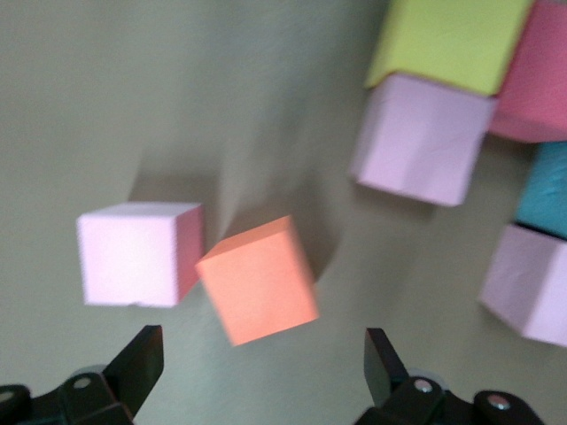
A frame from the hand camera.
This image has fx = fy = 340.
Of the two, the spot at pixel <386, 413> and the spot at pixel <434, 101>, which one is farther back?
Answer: the spot at pixel <434, 101>
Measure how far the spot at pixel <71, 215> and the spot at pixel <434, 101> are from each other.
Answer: 283 millimeters
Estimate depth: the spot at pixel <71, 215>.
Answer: 281 millimeters
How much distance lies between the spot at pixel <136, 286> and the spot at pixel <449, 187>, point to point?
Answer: 204 millimeters
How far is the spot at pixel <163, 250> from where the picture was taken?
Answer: 217 millimeters
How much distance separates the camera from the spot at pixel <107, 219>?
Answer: 215 millimeters
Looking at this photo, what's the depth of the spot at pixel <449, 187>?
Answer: 201 millimeters
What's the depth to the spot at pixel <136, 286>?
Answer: 223 millimeters
